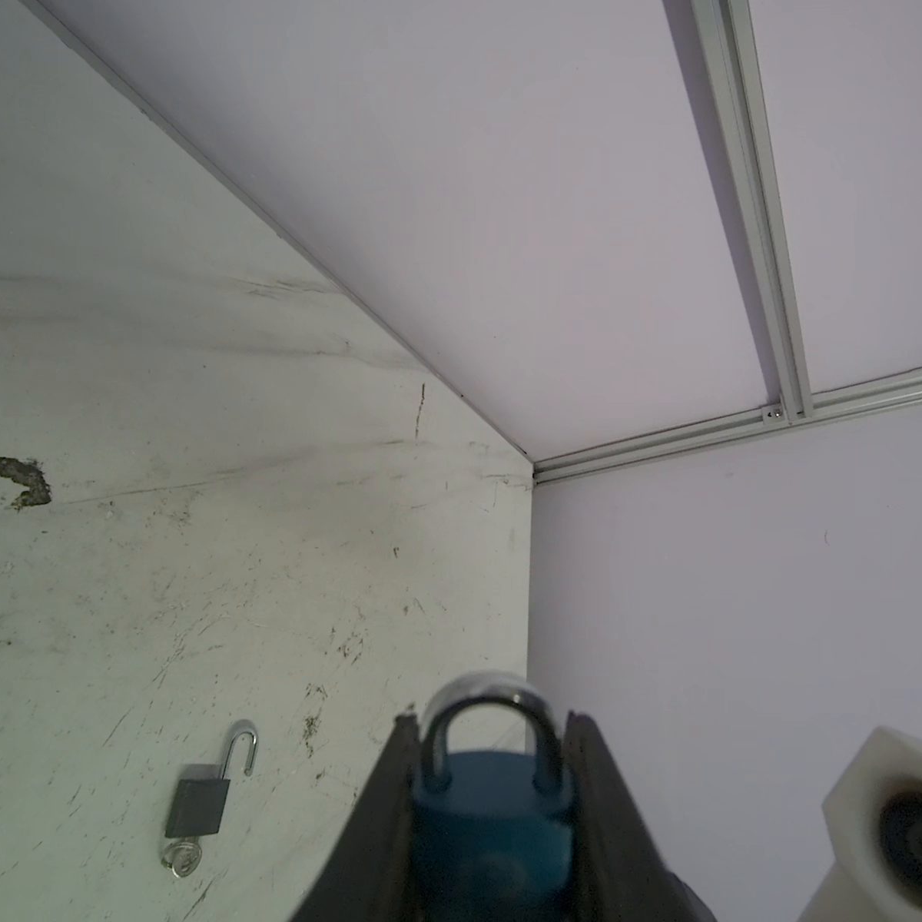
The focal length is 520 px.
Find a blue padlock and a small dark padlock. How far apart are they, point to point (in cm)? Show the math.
Blue padlock: at (492, 801), depth ~ 7.6 cm
Small dark padlock: at (196, 814), depth ~ 32.3 cm
Difference across the image ~ 24.8 cm
Depth difference = 32.3 - 7.6 = 24.7 cm
Total distance = sqrt(difference across the image**2 + depth difference**2) = sqrt(24.8**2 + 24.7**2) = 35.0 cm
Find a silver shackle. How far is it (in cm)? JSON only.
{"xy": [503, 689], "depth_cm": 8.1}
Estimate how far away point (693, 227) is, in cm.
48.3
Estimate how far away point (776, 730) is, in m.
0.596
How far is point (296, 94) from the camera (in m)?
0.402
